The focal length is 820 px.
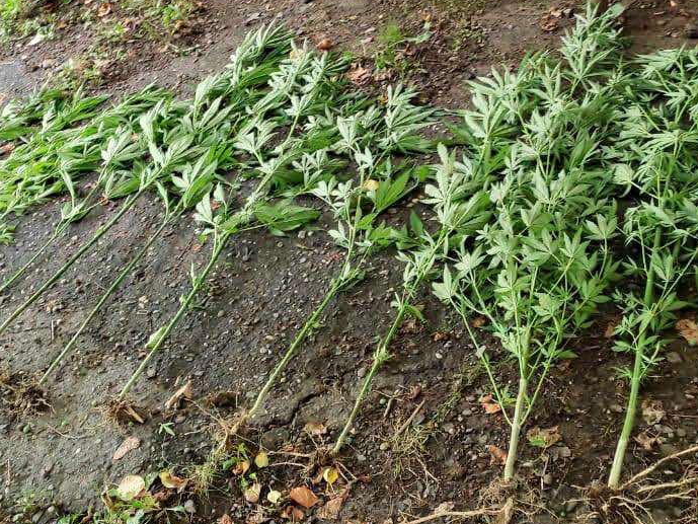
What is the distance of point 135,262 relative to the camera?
11.1 feet

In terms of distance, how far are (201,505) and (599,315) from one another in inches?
53.2

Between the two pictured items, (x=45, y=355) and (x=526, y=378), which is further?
(x=45, y=355)

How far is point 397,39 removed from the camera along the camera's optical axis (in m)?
4.12

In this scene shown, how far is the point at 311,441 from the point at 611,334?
98 centimetres

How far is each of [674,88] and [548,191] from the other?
0.82 m

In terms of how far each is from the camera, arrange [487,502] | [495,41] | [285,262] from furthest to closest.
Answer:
[495,41] > [285,262] > [487,502]

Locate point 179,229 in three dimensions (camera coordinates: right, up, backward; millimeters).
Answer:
(-711, 141, -3468)

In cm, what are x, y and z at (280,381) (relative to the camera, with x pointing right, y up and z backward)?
(-23, -39, -278)

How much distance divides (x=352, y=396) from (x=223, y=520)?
21.0 inches

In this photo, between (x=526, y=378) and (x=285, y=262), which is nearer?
(x=526, y=378)

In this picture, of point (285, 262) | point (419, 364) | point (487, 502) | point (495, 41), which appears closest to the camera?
point (487, 502)

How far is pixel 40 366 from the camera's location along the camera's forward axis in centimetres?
307

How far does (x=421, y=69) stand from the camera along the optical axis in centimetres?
392

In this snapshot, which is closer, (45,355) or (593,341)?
(593,341)

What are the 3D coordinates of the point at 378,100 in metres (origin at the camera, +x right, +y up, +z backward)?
(0.14, 0.76, -3.80)

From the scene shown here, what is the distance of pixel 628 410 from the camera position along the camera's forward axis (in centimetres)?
228

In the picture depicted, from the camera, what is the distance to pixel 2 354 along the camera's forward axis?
10.4 ft

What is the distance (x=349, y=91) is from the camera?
3.91 m

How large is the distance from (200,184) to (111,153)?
0.58 m

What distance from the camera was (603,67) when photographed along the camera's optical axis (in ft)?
11.5

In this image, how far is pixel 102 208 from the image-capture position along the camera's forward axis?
3722 millimetres

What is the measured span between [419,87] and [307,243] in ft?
3.50
